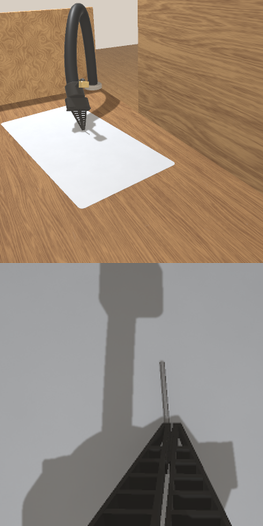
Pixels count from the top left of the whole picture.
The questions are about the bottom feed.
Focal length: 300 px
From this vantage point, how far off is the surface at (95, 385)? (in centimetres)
16.4 cm
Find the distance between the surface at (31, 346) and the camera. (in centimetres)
16.8 cm
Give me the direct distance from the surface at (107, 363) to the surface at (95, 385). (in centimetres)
1.4 cm
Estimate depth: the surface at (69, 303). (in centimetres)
17.4 cm
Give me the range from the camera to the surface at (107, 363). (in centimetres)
16.7 cm
